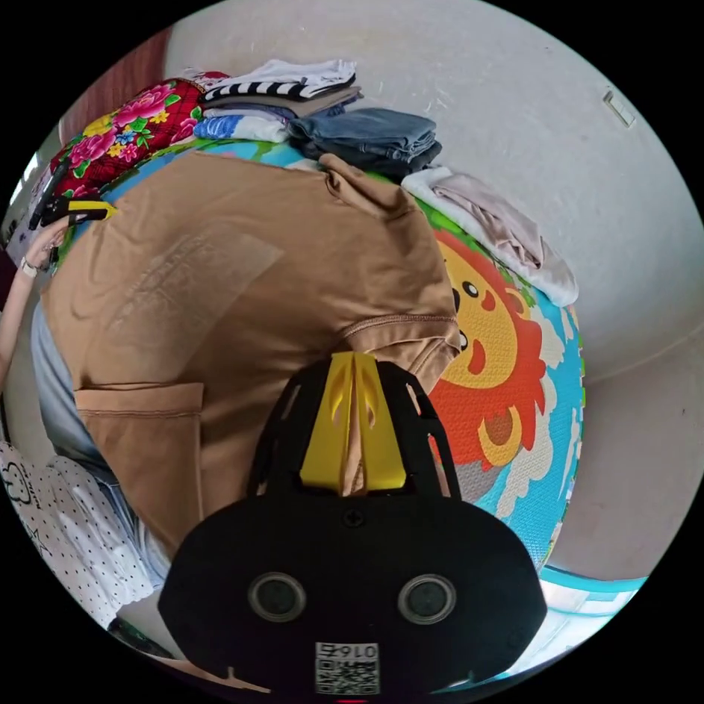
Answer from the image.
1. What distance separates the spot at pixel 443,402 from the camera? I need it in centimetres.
~21.5 cm
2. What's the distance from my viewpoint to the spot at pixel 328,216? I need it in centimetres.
~28.9 cm
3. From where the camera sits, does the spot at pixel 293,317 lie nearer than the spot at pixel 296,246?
yes
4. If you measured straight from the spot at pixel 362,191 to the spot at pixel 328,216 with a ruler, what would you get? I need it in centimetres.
~10.0 cm
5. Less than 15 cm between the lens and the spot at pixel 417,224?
no
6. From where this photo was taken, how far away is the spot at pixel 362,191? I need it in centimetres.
~31.7 cm
